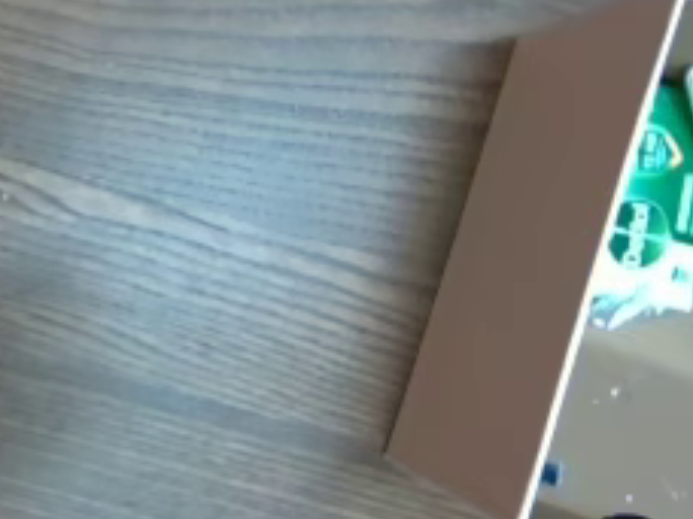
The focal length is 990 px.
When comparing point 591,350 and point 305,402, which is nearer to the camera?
point 305,402

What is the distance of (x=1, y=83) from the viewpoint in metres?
0.365

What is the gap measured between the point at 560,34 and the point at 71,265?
0.207m

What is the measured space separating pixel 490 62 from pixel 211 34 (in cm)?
11.9

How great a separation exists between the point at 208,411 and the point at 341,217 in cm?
9.5

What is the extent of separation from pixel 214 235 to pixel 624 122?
0.153 metres

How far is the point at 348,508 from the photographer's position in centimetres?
41.7

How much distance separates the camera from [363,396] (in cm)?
41.8

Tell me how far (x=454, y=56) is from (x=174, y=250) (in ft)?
0.468

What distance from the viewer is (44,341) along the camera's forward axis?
1.225 ft

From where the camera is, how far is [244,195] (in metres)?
0.399

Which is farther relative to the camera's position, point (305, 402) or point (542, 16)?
point (542, 16)

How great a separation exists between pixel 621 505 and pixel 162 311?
0.211 metres

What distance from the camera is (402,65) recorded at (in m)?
0.420

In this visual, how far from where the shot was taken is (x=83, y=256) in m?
0.378

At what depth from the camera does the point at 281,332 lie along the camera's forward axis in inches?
15.97

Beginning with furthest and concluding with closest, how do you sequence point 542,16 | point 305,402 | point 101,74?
point 542,16, point 305,402, point 101,74

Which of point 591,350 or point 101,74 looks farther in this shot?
point 591,350

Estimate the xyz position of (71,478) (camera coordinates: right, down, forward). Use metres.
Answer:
(-0.107, 0.086, 0.378)

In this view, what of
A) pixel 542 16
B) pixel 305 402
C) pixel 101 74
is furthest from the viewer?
pixel 542 16

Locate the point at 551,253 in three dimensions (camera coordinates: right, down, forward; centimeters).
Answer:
(6.5, -0.3, 35.6)

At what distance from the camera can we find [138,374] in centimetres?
38.6

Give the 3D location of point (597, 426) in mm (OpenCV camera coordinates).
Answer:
(100, 69, 451)
